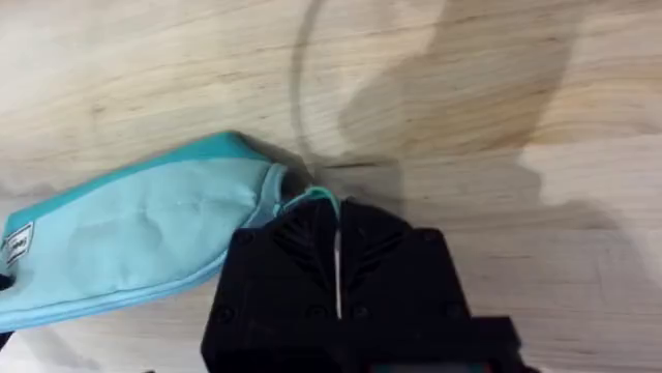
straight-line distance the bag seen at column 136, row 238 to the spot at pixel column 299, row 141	0.113 m.
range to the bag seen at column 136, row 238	0.223 m.
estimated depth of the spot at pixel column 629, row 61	0.159 m.
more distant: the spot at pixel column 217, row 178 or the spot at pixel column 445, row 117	The spot at pixel column 217, row 178.
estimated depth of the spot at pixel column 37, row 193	0.293 m.
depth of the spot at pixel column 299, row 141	0.214 m.
